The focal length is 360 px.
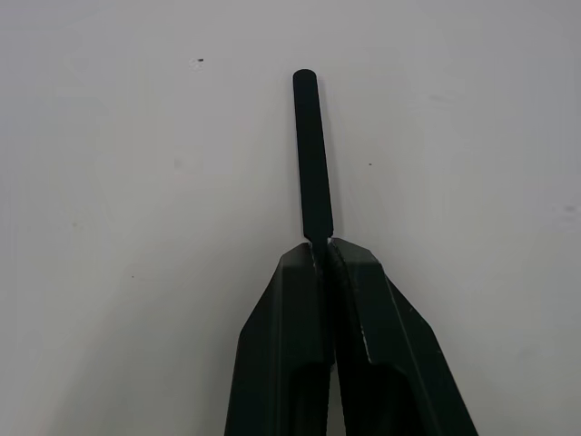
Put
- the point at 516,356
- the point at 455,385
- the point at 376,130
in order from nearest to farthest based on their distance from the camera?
1. the point at 455,385
2. the point at 516,356
3. the point at 376,130

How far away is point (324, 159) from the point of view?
0.396 feet

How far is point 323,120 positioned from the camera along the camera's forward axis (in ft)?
0.446

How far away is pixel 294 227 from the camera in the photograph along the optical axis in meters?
0.112

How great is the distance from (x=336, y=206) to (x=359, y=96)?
0.175ft

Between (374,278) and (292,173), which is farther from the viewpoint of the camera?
(292,173)

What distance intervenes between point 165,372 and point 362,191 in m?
0.080

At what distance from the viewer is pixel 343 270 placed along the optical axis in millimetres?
75

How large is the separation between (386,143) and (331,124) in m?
0.021

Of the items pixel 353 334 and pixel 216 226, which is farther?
pixel 216 226

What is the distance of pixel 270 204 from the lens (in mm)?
117

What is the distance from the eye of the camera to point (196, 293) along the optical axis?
104 mm

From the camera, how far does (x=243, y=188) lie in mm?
120

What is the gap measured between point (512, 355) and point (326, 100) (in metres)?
0.106

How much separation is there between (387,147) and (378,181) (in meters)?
0.016

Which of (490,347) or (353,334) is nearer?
(353,334)

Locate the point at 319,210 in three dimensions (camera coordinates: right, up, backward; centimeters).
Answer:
(0.9, 0.2, -11.0)

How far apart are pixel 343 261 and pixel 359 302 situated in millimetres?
13

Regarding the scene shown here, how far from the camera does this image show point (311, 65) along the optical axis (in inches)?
6.00

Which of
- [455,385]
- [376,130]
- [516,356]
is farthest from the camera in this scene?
[376,130]

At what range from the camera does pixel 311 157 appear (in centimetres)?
12.1

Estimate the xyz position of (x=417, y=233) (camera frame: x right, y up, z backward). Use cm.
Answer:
(4.0, -0.5, -11.3)

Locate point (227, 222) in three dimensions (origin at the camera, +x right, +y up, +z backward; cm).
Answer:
(-2.0, -0.2, -11.4)
